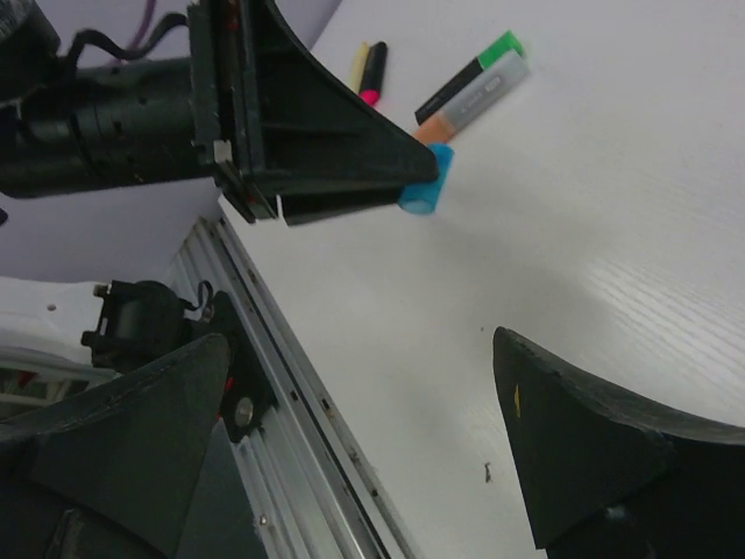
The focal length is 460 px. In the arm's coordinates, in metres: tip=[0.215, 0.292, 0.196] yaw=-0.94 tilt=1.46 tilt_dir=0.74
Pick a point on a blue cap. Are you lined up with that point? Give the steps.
Blue cap: pixel (420, 197)
Where the gripper would land if lowered straight down: (564, 431)
Error right in the image ≈ 0.001 m
Error up in the image ≈ 0.087 m
Image right, in the arm's axes = (cos(yaw), sin(yaw)) = (cos(-0.94), sin(-0.94)) = (0.590, -0.808)
Image up, in the arm's axes = (-sin(yaw), cos(yaw)) = (0.808, 0.590)
Move = error right × image right + error up × image up = 0.001 × (0.590, -0.808) + 0.087 × (0.808, 0.590) = (0.071, 0.051) m
New position = tip + move = (0.215, 0.292) + (0.071, 0.051) = (0.286, 0.343) m
Length of the move = √(0.071² + 0.051²) = 0.087 m
Lined up (within 0.02 m)? 0.087 ≥ 0.02, so no
